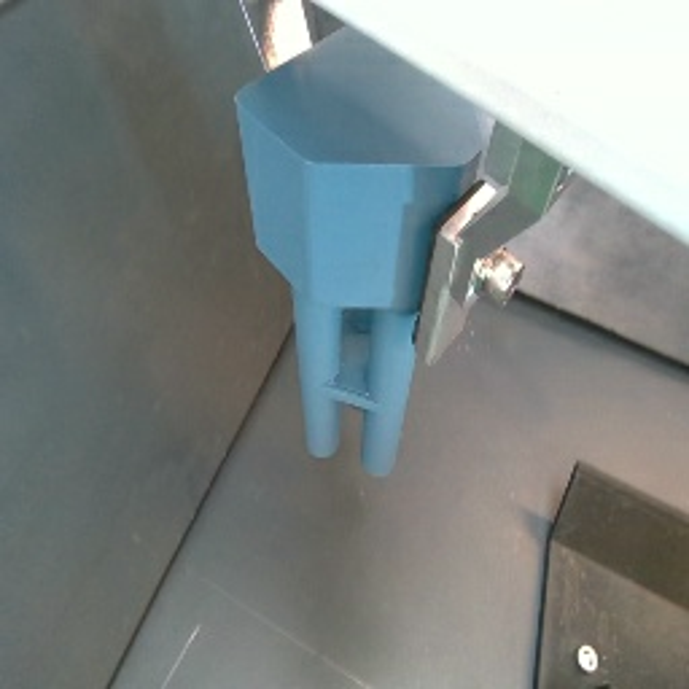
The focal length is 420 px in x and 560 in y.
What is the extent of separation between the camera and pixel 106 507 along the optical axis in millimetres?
221

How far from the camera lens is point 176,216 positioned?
0.867 ft

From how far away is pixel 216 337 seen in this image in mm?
277

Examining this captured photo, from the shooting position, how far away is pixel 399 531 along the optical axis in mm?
266

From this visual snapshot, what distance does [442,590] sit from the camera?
25.1 centimetres

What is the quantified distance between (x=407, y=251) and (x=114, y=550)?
19.4 centimetres

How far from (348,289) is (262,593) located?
16.1 cm

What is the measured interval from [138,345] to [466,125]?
197mm

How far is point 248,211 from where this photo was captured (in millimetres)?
304

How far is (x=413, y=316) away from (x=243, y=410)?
0.16 metres

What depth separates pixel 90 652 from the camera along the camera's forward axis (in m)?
0.21

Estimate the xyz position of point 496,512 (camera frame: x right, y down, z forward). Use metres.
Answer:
(0.105, 0.081, 0.274)

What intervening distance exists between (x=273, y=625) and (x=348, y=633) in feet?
0.14

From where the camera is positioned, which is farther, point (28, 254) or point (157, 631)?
point (157, 631)

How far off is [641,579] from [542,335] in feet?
0.48

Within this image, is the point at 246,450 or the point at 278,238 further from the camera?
the point at 246,450

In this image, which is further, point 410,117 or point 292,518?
point 292,518

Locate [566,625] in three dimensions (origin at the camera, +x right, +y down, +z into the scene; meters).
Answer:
(0.132, 0.120, 0.239)

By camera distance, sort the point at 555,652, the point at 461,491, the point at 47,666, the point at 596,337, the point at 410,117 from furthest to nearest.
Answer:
the point at 596,337, the point at 461,491, the point at 555,652, the point at 47,666, the point at 410,117

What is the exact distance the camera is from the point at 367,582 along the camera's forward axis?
251 millimetres

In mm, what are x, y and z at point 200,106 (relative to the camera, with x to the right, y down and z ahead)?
(-92, -123, 284)

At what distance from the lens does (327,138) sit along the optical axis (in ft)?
0.42

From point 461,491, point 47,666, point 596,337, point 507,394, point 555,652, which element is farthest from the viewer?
point 596,337
